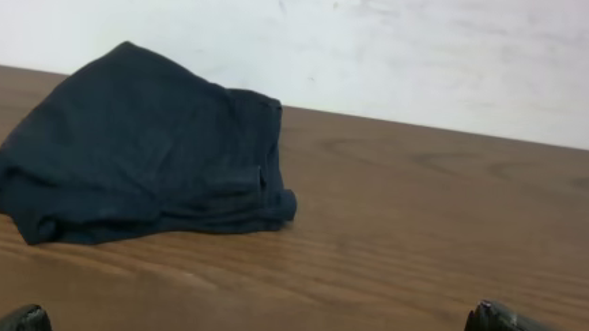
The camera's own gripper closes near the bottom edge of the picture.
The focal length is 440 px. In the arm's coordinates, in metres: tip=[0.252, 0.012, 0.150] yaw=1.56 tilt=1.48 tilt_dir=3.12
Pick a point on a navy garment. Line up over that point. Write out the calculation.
Navy garment: at (138, 157)
Spot straight below the gripper: below the picture
Offset right in the picture ≈ -0.094 m
Offset up in the picture ≈ 0.287 m
Picture right, in the arm's axes = (cos(yaw), sin(yaw)) = (cos(1.56), sin(1.56)) = (0.011, 1.000)
Picture up, in the arm's axes = (-sin(yaw), cos(yaw)) = (-1.000, 0.011)
Move = offset right * picture right + offset up * picture up = -0.094 * (0.011, 1.000) + 0.287 * (-1.000, 0.011) = (-0.288, -0.091) m
Goal = tip + move = (0.252, 0.012) + (-0.288, -0.091) = (-0.036, -0.079) m
Length of the move = sqrt((-0.288)^2 + (-0.091)^2) = 0.302 m
Lined up to begin with (within 0.02 m)? 0.302 >= 0.02, so no
